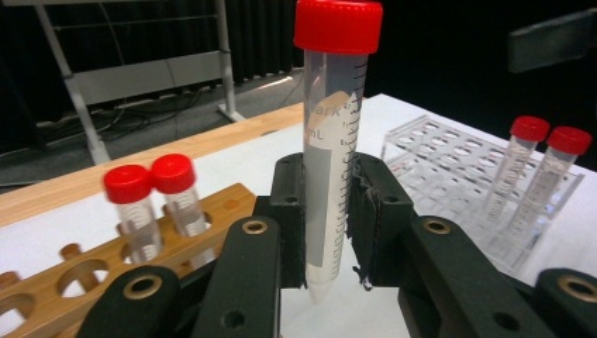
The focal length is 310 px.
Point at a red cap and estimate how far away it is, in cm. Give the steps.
Location: (338, 24)
Endpoints: (296, 27), (379, 27)
Apparent size = 379 - 296 = 83 px
True size ~ 1.8 cm
Depth = focal length * true size / apparent size = 310 * 1.8 / 83 = 6.7 cm
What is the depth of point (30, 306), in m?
0.14
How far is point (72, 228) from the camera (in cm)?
29.3
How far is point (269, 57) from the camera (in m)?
2.38
